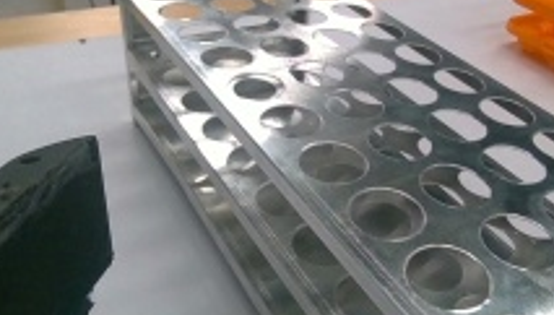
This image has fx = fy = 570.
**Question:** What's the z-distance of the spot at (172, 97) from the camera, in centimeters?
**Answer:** 22.8 cm, roughly.

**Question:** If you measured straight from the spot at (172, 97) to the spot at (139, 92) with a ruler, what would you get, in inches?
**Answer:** Straight line: 1.8 in.

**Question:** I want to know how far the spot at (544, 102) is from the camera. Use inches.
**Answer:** It's about 13.6 in away.

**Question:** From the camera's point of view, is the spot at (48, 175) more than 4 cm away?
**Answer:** Yes.

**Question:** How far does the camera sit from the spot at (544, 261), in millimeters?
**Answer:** I'd say 126 mm.

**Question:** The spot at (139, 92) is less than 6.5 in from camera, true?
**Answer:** No.

